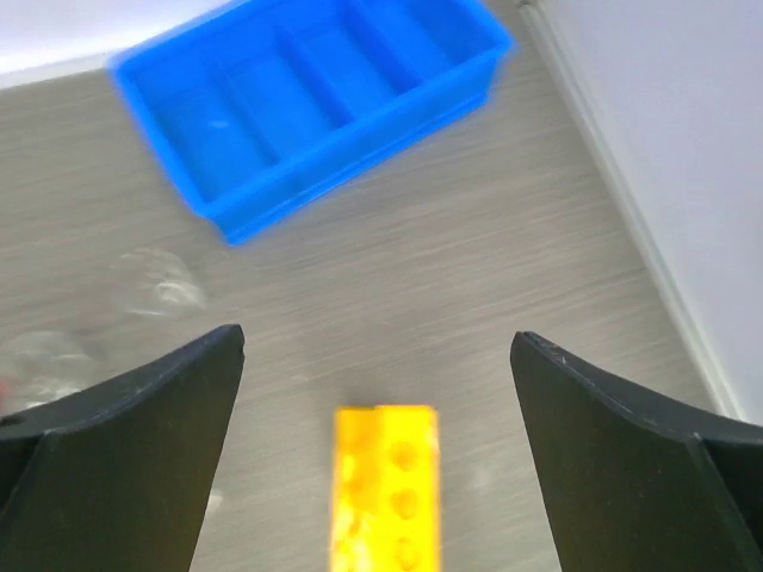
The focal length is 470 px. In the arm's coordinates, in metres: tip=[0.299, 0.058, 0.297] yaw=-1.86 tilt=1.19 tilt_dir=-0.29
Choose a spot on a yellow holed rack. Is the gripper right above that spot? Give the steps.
Yellow holed rack: at (385, 529)
Spot straight below the gripper: (377, 405)
Offset right in the picture: about 0.006 m
Offset up in the picture: about -0.088 m
Picture right, in the arm's axes = (cos(yaw), sin(yaw)) = (cos(-1.86), sin(-1.86)) = (-0.285, -0.958)
Picture up, in the arm's axes = (-sin(yaw), cos(yaw)) = (0.958, -0.285)
Move = offset right * picture right + offset up * picture up = 0.006 * (-0.285, -0.958) + (-0.088) * (0.958, -0.285) = (-0.086, 0.019) m
Goal = tip + move = (0.299, 0.058) + (-0.086, 0.019) = (0.213, 0.077) m
Length of the move = sqrt((-0.086)^2 + 0.019^2) = 0.088 m
Lined up (within 0.02 m)? 0.088 >= 0.02, so no
